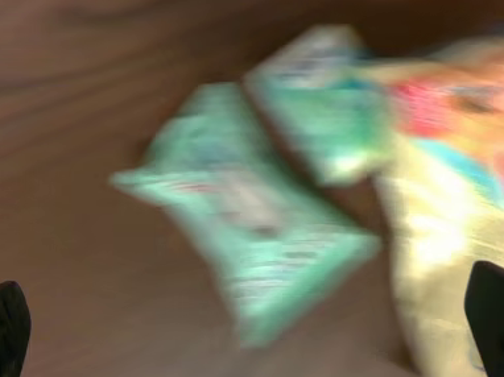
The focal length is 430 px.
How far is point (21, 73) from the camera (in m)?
0.268
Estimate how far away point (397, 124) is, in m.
0.230
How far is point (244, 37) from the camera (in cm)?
26.6
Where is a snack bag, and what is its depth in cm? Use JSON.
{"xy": [280, 245], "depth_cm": 22.2}
